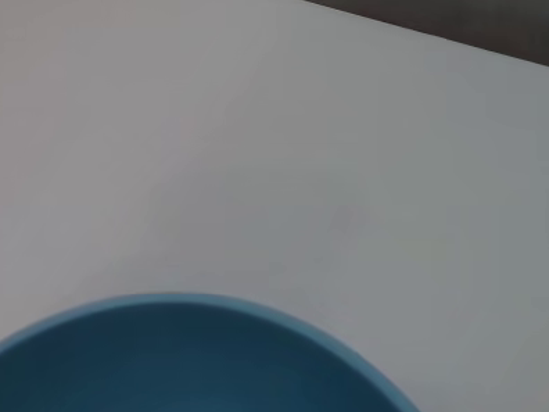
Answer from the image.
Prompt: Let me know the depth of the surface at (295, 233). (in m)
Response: 0.386 m

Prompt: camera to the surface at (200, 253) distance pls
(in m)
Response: 0.381 m

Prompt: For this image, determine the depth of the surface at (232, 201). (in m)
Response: 0.402 m

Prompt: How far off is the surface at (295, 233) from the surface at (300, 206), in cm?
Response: 1.7 cm

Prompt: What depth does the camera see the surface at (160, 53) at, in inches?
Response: 19.1 in

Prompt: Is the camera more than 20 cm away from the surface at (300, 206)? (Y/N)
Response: Y

